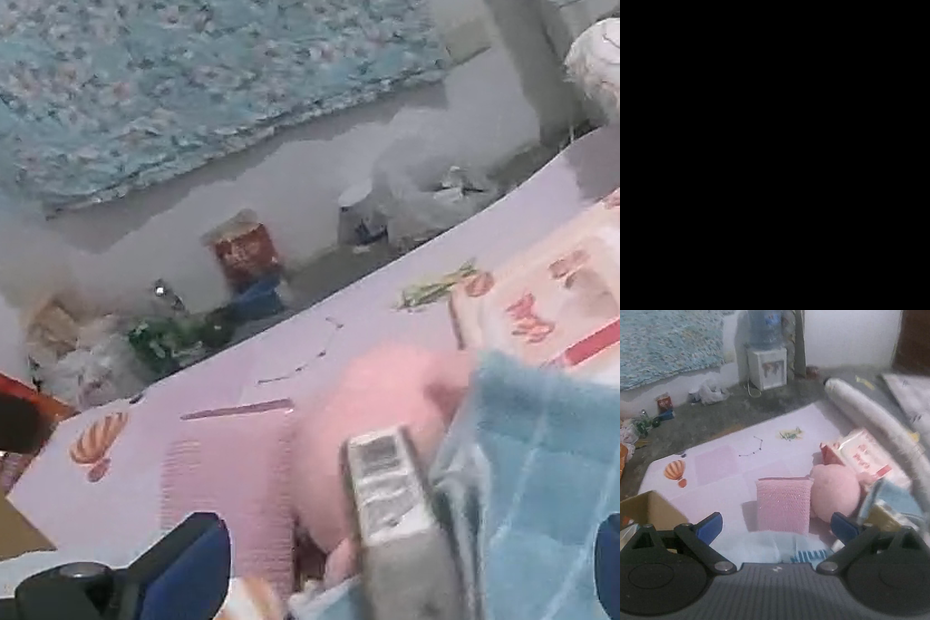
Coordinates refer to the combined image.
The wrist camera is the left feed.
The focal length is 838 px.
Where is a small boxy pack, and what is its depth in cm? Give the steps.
Location: (403, 534)
Endpoints: (359, 571), (453, 552)
Size in pixels = √((453 - 359)² + (571 - 552)²) = 96 px
True size ≈ 2.5 cm
Depth = focal length × true size / size in pixels = 838 × 2.5 / 96 = 21.8 cm
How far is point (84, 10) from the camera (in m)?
1.552
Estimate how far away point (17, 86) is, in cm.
161.2
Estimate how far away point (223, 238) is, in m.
1.830
